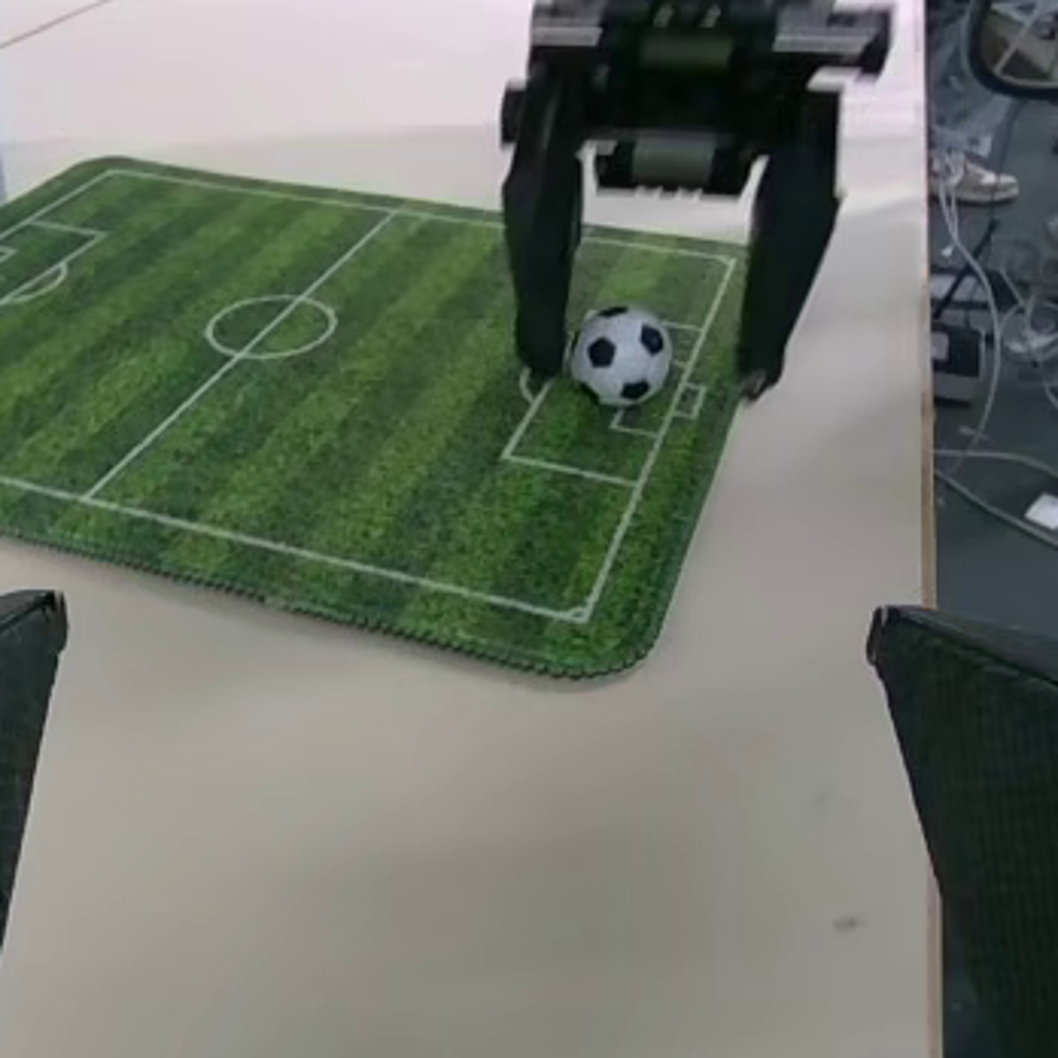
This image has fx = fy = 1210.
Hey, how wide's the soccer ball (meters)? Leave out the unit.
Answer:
0.022
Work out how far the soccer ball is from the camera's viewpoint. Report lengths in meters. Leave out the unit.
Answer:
0.265
